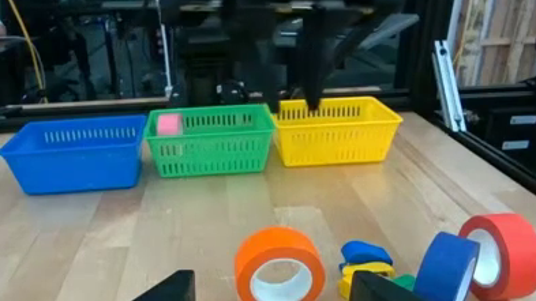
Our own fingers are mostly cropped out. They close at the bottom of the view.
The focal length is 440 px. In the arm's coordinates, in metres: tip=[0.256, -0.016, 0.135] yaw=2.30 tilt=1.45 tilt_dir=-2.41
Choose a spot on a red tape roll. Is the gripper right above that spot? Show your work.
Red tape roll: at (509, 268)
Spot straight below the gripper: below the image
Error right in the image ≈ 0.173 m
Error up in the image ≈ 0.156 m
Image right, in the arm's axes = (cos(yaw), sin(yaw)) = (cos(2.30), sin(2.30)) = (-0.666, 0.746)
Image up, in the arm's axes = (-sin(yaw), cos(yaw)) = (-0.746, -0.666)
Move = error right × image right + error up × image up = 0.173 × (-0.666, 0.746) + 0.156 × (-0.746, -0.666) = (-0.232, 0.025) m
Target = tip + move = (0.256, -0.016) + (-0.232, 0.025) = (0.024, 0.009) m
Length of the move = √((-0.232)² + 0.025²) = 0.233 m
Lined up (within 0.02 m)? 0.233 ≥ 0.02, so no
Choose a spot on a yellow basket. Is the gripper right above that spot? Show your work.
Yellow basket: at (340, 134)
Spot straight below the gripper: below the image
Error right in the image ≈ 0.116 m
Error up in the image ≈ 0.418 m
Image right, in the arm's axes = (cos(yaw), sin(yaw)) = (cos(2.30), sin(2.30)) = (-0.666, 0.746)
Image up, in the arm's axes = (-sin(yaw), cos(yaw)) = (-0.746, -0.666)
Move = error right × image right + error up × image up = 0.116 × (-0.666, 0.746) + 0.418 × (-0.746, -0.666) = (-0.389, -0.192) m
Target = tip + move = (0.256, -0.016) + (-0.389, -0.192) = (-0.133, -0.208) m
Length of the move = √((-0.389)² + (-0.192)²) = 0.434 m
Lined up (within 0.02 m)? 0.434 ≥ 0.02, so no
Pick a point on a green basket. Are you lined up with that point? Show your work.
Green basket: at (221, 146)
Spot straight below the gripper: below the image
Error right in the image ≈ -0.024 m
Error up in the image ≈ 0.393 m
Image right, in the arm's axes = (cos(yaw), sin(yaw)) = (cos(2.30), sin(2.30)) = (-0.666, 0.746)
Image up, in the arm's axes = (-sin(yaw), cos(yaw)) = (-0.746, -0.666)
Move = error right × image right + error up × image up = -0.024 × (-0.666, 0.746) + 0.393 × (-0.746, -0.666) = (-0.277, -0.280) m
Target = tip + move = (0.256, -0.016) + (-0.277, -0.280) = (-0.021, -0.296) m
Length of the move = √((-0.277)² + (-0.280)²) = 0.394 m
Lined up (within 0.02 m)? 0.394 ≥ 0.02, so no
